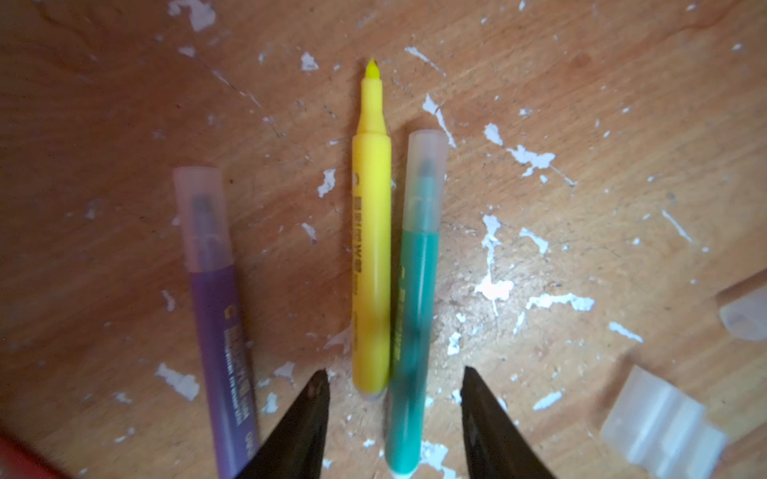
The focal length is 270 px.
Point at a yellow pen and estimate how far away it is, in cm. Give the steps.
Pixel: (371, 143)
Opposite edges: (352, 229), (390, 229)
Span in pixels = 390 - 352 = 38 px
True span ≈ 1.5 cm
Depth = focal length * true span / span in pixels = 270 * 1.5 / 38 = 10.7 cm
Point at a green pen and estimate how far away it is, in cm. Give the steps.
Pixel: (408, 440)
Opposite edges: (398, 302), (432, 305)
Span in pixels = sqrt((432 - 398)^2 + (305 - 302)^2) = 34 px
True span ≈ 1.4 cm
Depth = focal length * true span / span in pixels = 270 * 1.4 / 34 = 11.1 cm
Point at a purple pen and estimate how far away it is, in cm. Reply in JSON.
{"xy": [198, 183], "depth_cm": 9.9}
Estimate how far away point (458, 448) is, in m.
0.126
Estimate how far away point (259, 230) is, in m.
0.112
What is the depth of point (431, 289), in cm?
10.6
